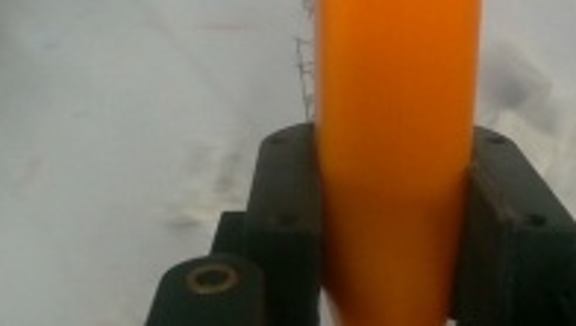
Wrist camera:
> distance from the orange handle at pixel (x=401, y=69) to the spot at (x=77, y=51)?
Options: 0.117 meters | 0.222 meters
0.222 meters
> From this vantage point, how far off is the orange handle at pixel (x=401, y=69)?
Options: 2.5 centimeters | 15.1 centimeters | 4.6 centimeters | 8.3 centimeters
8.3 centimeters
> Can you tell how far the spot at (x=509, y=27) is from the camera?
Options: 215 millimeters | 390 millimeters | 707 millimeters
215 millimeters
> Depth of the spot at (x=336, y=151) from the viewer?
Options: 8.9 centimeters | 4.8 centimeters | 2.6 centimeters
8.9 centimeters
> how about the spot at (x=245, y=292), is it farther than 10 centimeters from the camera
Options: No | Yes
No
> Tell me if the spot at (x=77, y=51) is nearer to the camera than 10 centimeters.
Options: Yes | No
No
